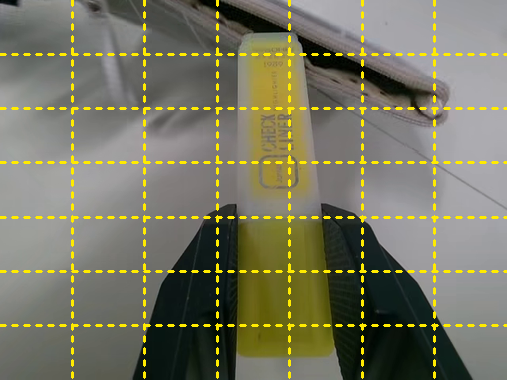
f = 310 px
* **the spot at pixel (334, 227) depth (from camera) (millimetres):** 79
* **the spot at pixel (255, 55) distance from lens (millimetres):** 118
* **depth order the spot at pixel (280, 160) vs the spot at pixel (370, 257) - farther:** spot at pixel (280, 160)
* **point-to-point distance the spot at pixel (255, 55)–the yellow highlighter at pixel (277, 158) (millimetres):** 47
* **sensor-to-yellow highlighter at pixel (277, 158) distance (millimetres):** 97
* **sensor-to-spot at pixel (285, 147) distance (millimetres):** 99
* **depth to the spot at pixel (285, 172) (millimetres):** 95
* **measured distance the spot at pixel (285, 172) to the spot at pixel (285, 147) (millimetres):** 10
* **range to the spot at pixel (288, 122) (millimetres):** 104
